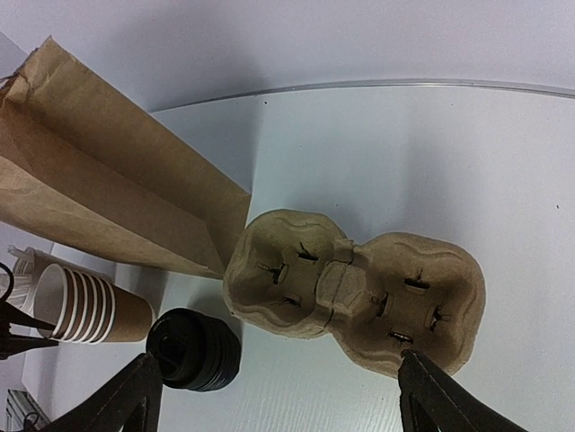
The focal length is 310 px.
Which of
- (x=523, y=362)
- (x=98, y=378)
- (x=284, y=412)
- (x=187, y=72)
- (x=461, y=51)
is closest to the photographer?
(x=523, y=362)

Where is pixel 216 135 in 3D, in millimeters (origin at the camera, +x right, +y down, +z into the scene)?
(-107, -134, 492)

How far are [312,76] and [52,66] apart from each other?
0.376 m

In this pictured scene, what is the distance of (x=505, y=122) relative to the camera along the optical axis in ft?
0.998

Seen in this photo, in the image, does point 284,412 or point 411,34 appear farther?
point 411,34

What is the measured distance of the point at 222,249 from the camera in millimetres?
369

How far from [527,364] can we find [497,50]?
0.371m

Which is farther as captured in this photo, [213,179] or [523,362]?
[213,179]

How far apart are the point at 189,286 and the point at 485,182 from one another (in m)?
0.391

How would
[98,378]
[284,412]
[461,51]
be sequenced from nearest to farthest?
[284,412] → [461,51] → [98,378]

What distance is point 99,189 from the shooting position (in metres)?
0.222

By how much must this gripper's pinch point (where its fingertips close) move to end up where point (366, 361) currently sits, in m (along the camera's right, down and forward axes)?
(0.059, 0.048, 0.099)

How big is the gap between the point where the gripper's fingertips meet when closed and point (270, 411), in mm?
255

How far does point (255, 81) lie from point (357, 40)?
0.643ft

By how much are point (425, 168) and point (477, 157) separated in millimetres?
68

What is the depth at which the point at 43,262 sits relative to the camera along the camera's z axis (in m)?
0.346

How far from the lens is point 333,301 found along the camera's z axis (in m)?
0.219

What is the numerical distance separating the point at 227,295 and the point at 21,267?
1.015ft

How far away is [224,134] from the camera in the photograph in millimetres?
483

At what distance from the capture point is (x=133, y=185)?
0.268m

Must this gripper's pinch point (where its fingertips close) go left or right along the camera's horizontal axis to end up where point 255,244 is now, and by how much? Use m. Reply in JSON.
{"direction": "left", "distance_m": 0.023}

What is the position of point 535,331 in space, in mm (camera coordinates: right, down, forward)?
(249, 112, 217)

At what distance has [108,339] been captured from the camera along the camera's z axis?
30.1 cm

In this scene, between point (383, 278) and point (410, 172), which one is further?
point (410, 172)

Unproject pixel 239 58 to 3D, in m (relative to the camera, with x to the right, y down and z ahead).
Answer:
(-0.066, -0.252, 0.446)

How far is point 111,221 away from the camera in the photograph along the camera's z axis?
0.721 feet

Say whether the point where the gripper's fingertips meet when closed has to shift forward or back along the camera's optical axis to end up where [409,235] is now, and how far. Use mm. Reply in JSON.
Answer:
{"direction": "forward", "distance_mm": 123}
